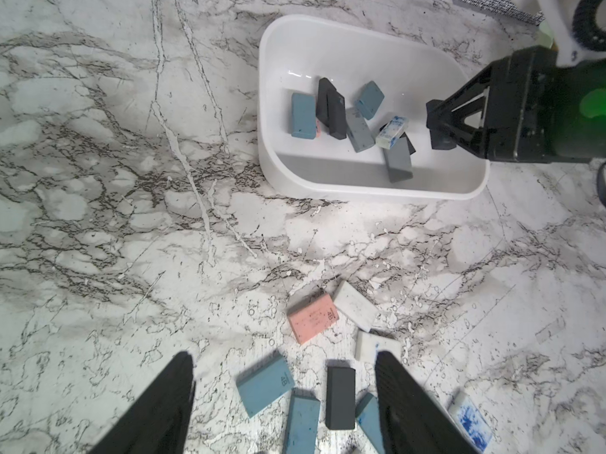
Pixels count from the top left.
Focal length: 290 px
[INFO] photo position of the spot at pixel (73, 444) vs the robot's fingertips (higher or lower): lower
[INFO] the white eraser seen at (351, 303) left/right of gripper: right
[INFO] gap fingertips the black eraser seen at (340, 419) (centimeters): 19.8
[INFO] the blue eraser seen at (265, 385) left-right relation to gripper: left
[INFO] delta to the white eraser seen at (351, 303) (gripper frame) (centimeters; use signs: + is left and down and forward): -6.8, 11.3, 13.8
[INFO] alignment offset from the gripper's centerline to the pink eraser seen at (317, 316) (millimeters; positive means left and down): -34, 113
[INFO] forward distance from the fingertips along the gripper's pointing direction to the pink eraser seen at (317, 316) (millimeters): 124
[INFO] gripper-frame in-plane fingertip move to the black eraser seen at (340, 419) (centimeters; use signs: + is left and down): -5.1, 17.5
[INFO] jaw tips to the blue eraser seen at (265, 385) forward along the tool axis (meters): 0.083
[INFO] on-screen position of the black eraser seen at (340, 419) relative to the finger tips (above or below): below
